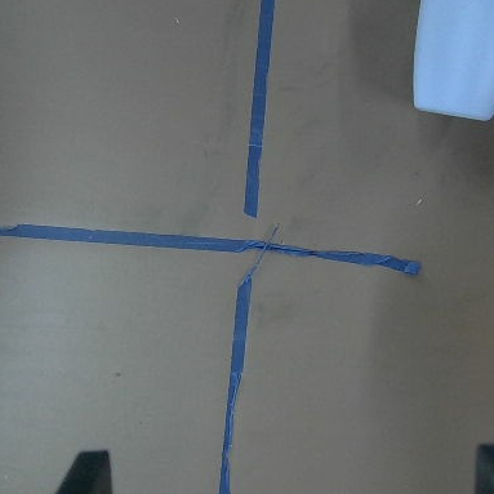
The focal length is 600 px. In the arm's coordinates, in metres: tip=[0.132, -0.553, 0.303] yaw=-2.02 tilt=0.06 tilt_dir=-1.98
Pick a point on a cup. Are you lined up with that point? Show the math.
Cup: at (477, 23)
Spot straight below the gripper: (240, 281)
Offset right in the picture ≈ 0.151 m
Offset up in the picture ≈ 0.171 m
Picture right, in the arm's axes = (cos(yaw), sin(yaw)) = (cos(-2.02), sin(-2.02)) = (-0.434, -0.901)
Picture up, in the arm's axes = (-sin(yaw), cos(yaw)) = (0.901, -0.434)
Move = offset right * picture right + offset up * picture up = 0.151 * (-0.434, -0.901) + 0.171 * (0.901, -0.434) = (0.089, -0.210) m
Goal = tip + move = (0.132, -0.553) + (0.089, -0.210) = (0.221, -0.763) m
Distance to move = sqrt(0.089^2 + (-0.210)^2) = 0.228 m
Lined up (within 0.02 m)? 0.228 >= 0.02, so no
